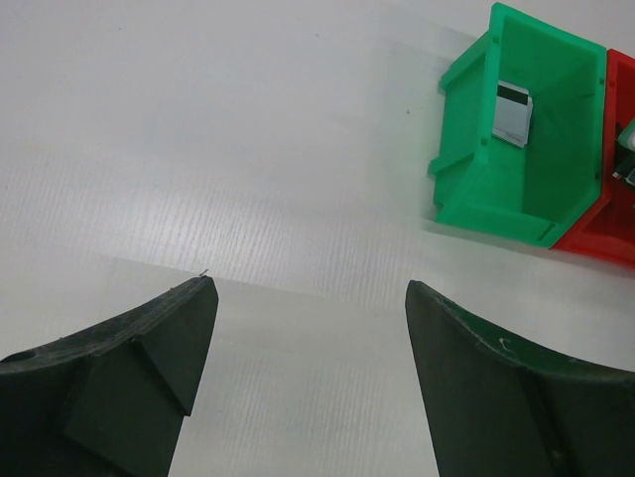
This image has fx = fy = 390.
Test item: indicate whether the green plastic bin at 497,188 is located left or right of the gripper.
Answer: right
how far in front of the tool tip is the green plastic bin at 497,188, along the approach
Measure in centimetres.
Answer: approx. 20.1 centimetres
